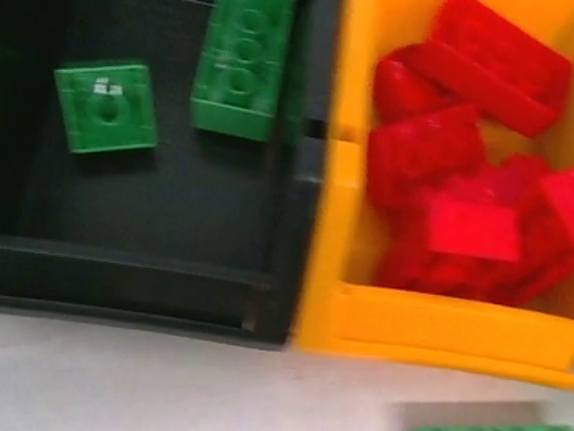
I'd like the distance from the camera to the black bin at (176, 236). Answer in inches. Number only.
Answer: 9.9
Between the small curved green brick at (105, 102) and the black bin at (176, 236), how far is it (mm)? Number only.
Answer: 59
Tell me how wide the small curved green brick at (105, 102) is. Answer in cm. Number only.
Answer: 3.4
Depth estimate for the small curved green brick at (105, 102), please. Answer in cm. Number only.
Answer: 24.3
